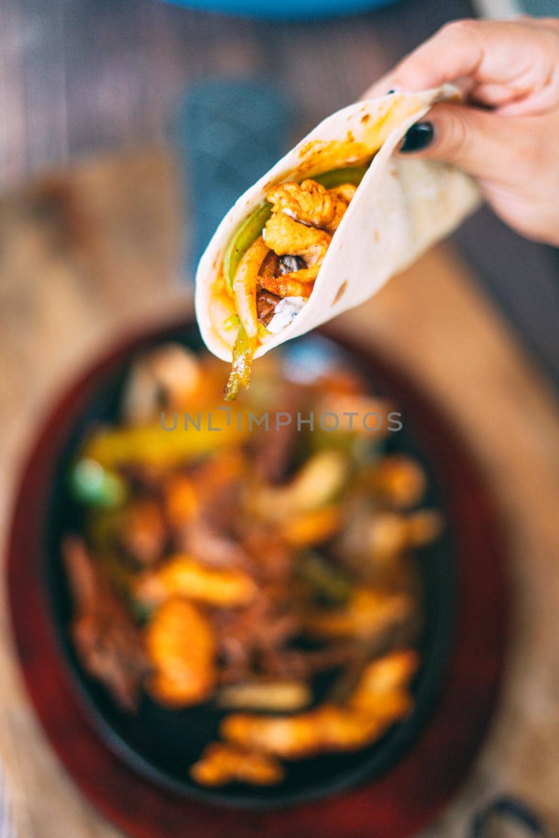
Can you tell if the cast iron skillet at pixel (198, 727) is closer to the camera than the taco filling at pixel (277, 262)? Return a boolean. false
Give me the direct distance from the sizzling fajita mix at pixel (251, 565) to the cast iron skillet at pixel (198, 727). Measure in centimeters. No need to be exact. 8 cm
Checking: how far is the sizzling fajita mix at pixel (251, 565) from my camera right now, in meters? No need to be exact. 0.42 m
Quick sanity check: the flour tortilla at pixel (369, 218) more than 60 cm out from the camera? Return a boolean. false
